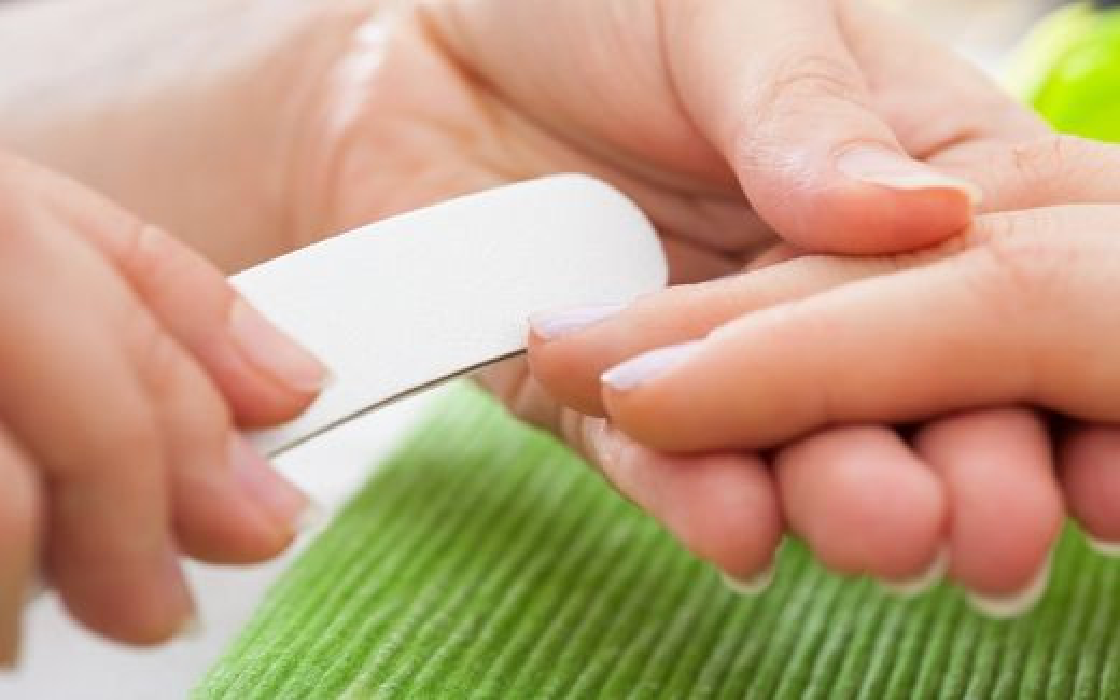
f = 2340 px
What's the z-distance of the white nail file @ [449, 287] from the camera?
roughly 273 mm

